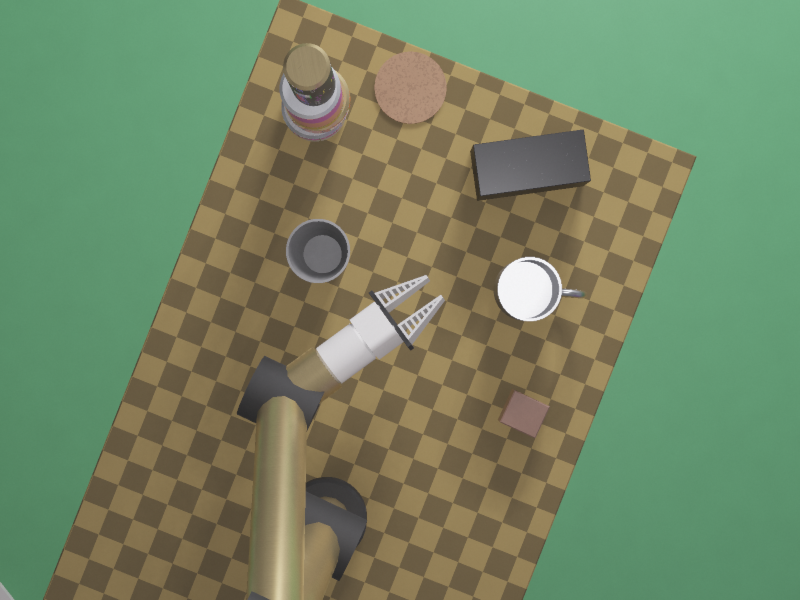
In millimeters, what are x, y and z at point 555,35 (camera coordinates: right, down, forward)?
(278, -473, 2622)

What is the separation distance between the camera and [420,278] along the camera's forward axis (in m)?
1.842

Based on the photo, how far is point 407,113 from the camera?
1.942 m

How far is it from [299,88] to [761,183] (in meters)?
1.243

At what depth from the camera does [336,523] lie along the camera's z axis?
1.752 m

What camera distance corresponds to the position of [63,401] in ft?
8.591

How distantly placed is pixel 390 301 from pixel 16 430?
3.463ft

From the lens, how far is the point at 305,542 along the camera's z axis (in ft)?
5.578

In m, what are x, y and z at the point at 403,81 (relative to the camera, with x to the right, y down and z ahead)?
(0.005, -0.289, 1.942)

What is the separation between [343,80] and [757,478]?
1.187 m

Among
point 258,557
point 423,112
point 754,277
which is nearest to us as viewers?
point 258,557

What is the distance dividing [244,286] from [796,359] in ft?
3.747

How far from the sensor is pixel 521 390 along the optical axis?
6.374ft

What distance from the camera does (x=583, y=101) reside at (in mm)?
2621

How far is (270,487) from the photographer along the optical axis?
66.28 inches

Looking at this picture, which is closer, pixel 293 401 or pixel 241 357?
pixel 293 401

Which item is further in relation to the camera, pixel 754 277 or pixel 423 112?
pixel 754 277

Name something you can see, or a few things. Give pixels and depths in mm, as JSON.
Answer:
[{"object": "mug", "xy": [530, 289], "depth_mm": 1940}, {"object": "box", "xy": [530, 165], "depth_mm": 1862}]
